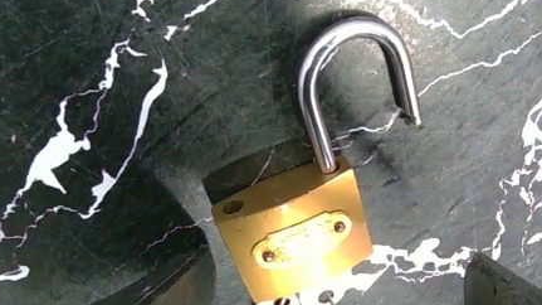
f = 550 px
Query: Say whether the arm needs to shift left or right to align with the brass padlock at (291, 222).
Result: Left.
